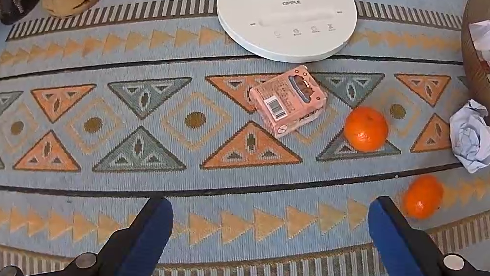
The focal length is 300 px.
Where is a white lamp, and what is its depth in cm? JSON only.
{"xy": [286, 17], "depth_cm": 29.8}
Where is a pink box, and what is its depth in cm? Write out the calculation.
Location: (288, 101)
Edge pixels: (276, 76), (303, 125)
Apparent span = sqrt((303 - 276)^2 + (125 - 76)^2) = 56 px
Actual span: about 4.9 cm
Distance = focal length * actual span / apparent span = 300 * 4.9 / 56 = 26.2 cm
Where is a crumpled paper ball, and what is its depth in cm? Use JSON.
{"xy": [473, 141], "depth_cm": 24.8}
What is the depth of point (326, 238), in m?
0.23
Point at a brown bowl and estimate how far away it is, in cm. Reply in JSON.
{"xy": [482, 85], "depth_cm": 24.4}
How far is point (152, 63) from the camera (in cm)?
27.8
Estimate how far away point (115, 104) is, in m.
0.26
